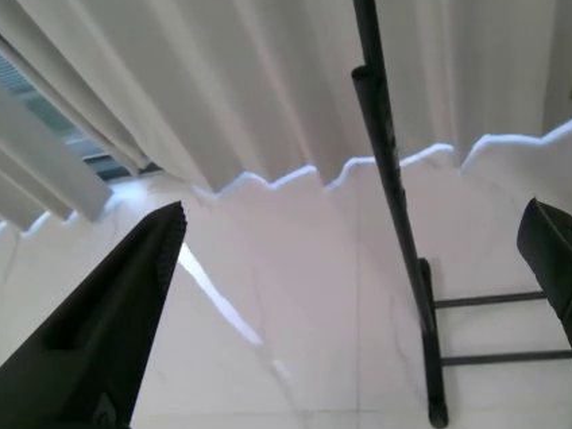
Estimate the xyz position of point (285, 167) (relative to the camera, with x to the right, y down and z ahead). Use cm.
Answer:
(0.1, -15.4, 147.4)

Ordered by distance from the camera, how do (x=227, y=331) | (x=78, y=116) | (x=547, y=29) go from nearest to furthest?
(x=547, y=29) < (x=227, y=331) < (x=78, y=116)

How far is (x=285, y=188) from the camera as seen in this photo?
57.58 inches

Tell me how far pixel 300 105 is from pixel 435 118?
1.311ft

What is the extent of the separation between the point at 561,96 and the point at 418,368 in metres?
0.828

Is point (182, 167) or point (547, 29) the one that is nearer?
point (547, 29)

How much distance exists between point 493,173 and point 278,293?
707mm

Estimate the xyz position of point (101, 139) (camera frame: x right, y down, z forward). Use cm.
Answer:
(-62.3, -25.3, 154.0)

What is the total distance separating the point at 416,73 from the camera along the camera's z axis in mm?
1158

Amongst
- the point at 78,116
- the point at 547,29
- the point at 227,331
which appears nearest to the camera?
the point at 547,29

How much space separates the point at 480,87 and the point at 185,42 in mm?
788

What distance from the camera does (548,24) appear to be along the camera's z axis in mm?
986

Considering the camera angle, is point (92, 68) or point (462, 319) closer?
point (462, 319)

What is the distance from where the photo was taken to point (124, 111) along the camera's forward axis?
140.1 centimetres

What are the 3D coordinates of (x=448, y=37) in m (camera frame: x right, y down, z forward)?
(0.392, -0.427, 1.037)

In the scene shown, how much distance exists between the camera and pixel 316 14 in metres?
1.073

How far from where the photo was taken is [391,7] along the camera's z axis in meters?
1.021

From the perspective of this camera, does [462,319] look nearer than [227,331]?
Yes

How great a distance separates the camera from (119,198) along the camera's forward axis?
1728 millimetres

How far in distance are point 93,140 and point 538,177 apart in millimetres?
1399

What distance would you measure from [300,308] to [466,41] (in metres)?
0.801

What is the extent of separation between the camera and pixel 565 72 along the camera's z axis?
1.085 metres

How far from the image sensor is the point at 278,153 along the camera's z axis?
142.7 cm
